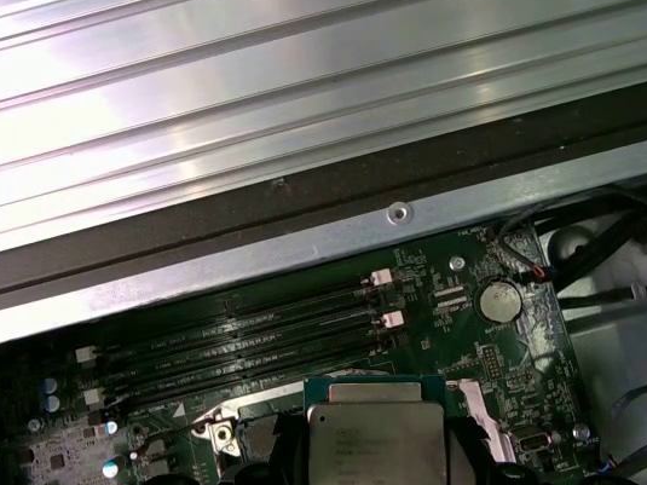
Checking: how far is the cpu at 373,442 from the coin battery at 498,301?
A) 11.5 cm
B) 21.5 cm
A
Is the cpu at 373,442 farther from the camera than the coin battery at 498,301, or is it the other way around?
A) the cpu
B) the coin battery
B
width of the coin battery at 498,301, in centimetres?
2.2 cm
